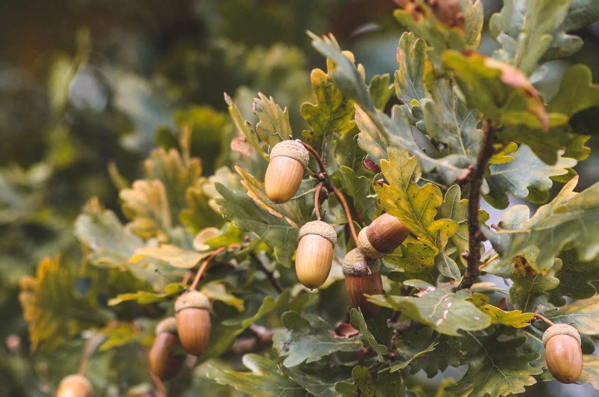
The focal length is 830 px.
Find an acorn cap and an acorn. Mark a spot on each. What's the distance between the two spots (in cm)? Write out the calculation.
Acorn cap: at (318, 230), depth ≈ 36.3 cm
Acorn: at (193, 322), depth ≈ 42.3 cm
Offset across the image ≈ 7.9 cm
Depth offset = 42.3 − 36.3 = 6.0 cm
Total distance = √(offset across the image² + depth offset²) = √(7.9² + 6.0²) = 9.9 cm
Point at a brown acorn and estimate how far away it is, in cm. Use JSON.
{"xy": [361, 281], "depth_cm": 36.9}
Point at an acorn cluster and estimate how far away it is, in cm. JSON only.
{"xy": [326, 235], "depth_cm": 36.2}
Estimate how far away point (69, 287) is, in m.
0.548
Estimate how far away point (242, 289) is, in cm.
45.2
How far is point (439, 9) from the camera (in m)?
0.325
